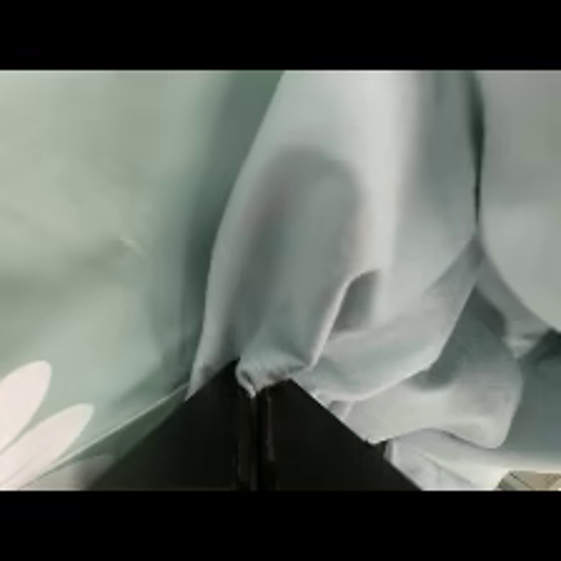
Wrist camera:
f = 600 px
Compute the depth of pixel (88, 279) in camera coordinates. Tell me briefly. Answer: Close to 140 millimetres.
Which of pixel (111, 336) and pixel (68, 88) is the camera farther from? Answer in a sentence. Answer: It would be pixel (111, 336).
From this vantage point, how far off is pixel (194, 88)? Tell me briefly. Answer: Looks like 134 millimetres.
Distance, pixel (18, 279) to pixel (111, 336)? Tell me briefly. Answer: Close to 30 millimetres.
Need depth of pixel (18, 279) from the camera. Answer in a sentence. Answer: It's roughly 130 millimetres from the lens.
